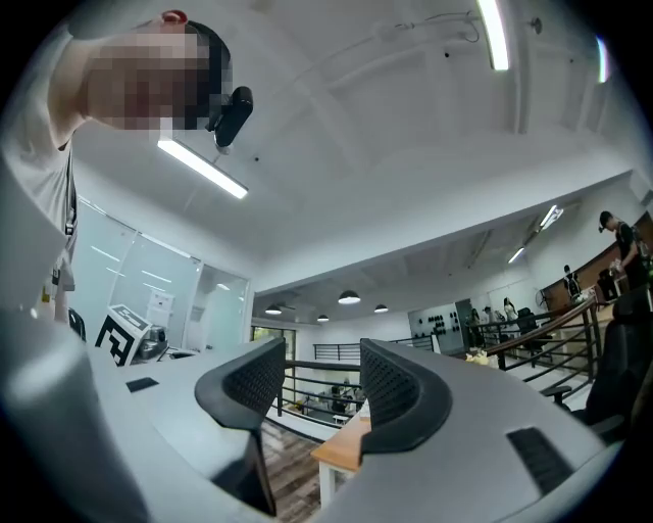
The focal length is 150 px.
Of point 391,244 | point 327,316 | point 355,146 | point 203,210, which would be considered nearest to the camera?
point 391,244

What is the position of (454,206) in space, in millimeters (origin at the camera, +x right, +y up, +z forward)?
(1602, 680, 1496)

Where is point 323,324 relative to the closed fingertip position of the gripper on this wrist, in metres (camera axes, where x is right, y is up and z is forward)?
(0.036, -3.679, 8.833)

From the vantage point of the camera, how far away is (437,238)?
1527mm

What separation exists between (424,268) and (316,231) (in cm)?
535.0

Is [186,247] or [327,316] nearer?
[186,247]

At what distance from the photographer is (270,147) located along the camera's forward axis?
209.0 cm

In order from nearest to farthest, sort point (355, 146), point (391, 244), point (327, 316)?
1. point (391, 244)
2. point (355, 146)
3. point (327, 316)

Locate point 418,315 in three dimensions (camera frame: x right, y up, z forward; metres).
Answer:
(5.099, -2.818, 7.270)

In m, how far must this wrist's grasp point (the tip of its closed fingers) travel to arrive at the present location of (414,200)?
2.33

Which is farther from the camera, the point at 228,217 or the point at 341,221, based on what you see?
the point at 228,217

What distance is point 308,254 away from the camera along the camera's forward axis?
8.485 ft

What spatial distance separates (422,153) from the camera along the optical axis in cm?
201.7

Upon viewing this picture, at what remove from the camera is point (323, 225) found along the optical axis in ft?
8.77

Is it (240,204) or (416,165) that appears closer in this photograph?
(416,165)

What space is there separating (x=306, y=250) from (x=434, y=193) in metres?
2.14

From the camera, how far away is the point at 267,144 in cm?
204.0

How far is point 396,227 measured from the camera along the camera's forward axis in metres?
1.87

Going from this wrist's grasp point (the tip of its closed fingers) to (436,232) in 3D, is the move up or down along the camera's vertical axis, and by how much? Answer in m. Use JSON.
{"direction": "up", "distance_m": 0.401}

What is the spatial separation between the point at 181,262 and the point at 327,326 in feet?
26.98

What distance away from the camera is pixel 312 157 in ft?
7.57

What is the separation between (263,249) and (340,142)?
272.7cm

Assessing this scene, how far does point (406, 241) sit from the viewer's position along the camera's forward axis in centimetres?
171.4

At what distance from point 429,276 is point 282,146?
7437mm

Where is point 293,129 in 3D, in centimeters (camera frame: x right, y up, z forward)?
(-44.8, 198.3, 186.0)

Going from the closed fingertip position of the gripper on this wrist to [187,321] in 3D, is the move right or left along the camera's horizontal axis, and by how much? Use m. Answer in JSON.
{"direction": "left", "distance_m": 2.008}

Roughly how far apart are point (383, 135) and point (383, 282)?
602.3cm
